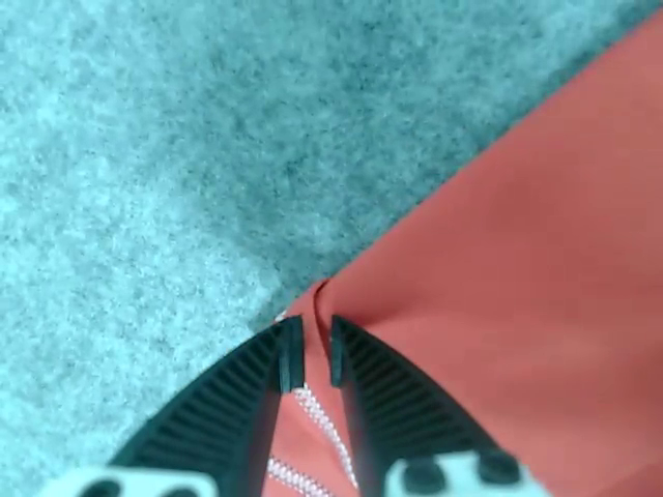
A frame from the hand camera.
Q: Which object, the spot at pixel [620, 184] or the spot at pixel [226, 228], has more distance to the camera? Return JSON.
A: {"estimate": "spot at pixel [226, 228]"}
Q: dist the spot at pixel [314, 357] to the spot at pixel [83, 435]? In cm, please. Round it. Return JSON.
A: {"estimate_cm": 10}
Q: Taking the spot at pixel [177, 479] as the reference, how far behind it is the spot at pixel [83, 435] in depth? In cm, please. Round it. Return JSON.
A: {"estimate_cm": 9}
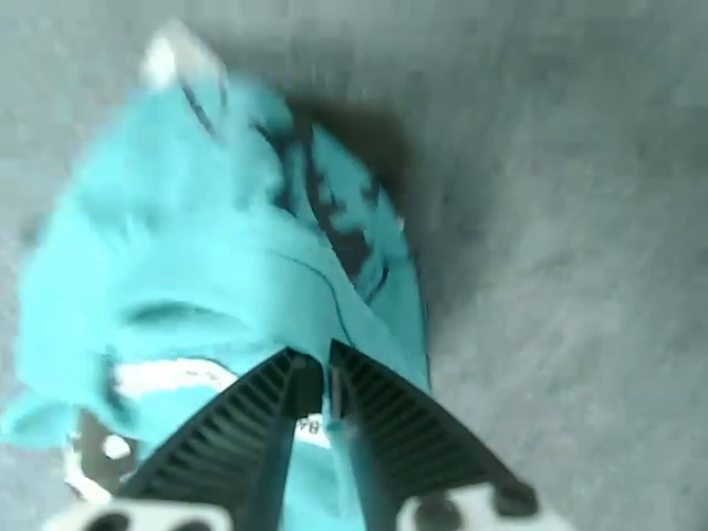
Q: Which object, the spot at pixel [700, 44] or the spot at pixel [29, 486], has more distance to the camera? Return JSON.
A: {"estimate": "spot at pixel [29, 486]"}
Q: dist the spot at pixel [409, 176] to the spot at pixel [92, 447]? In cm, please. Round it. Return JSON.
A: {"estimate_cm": 20}
